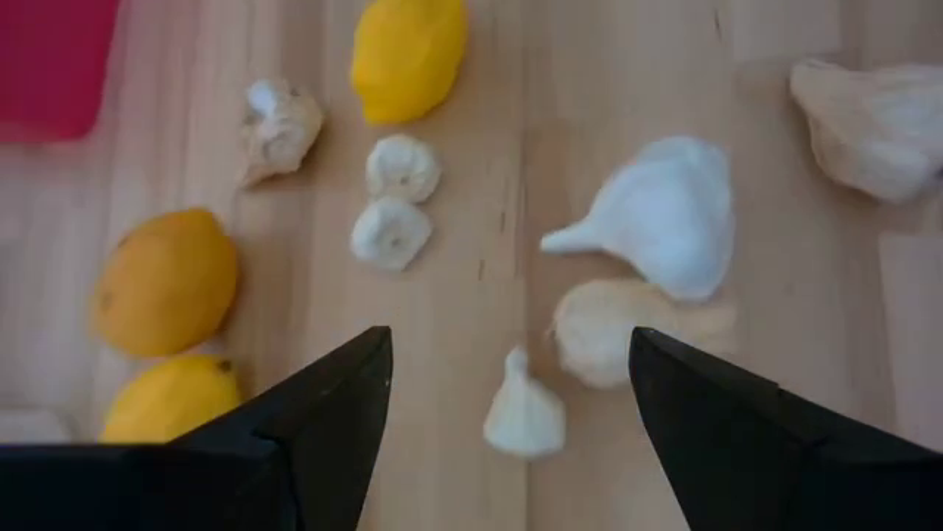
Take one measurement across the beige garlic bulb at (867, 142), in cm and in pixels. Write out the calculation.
Real size ~ 4.2 cm
Edges: (867, 73), (867, 192)
Apparent size = 192 - 73 = 119 px
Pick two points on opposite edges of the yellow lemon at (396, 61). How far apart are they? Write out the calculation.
Real size ~ 4.9 cm
Edges: (352, 61), (460, 61)
Apparent size = 460 - 352 = 108 px
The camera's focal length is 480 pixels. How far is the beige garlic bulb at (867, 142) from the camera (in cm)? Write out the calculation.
Distance = focal length * real size / apparent size = 480 * 4.2 / 119 = 16.9 cm
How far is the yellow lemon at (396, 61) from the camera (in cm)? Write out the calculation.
Distance = focal length * real size / apparent size = 480 * 4.9 / 108 = 21.8 cm
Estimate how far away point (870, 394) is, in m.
0.178
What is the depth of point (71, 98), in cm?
28.7
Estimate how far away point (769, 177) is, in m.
0.197
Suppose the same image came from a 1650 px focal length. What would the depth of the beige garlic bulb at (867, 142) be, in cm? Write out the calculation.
Distance = focal length * real size / apparent size = 1650 * 4.2 / 119 = 58.2 cm
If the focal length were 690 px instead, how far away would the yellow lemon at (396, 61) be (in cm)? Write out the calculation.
Distance = focal length * real size / apparent size = 690 * 4.9 / 108 = 31.3 cm
